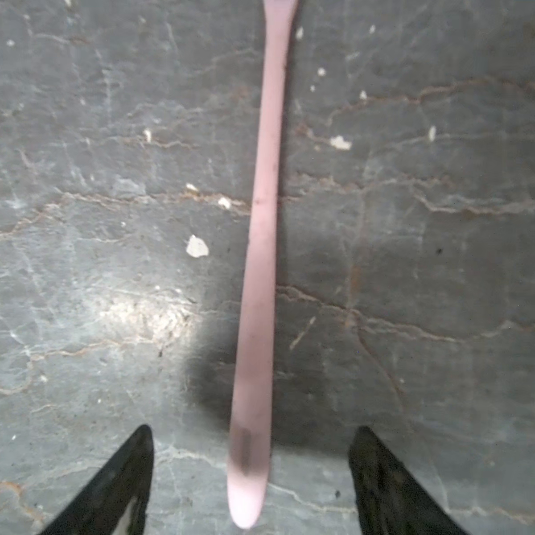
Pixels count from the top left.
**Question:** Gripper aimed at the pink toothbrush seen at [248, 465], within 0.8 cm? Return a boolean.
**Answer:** False

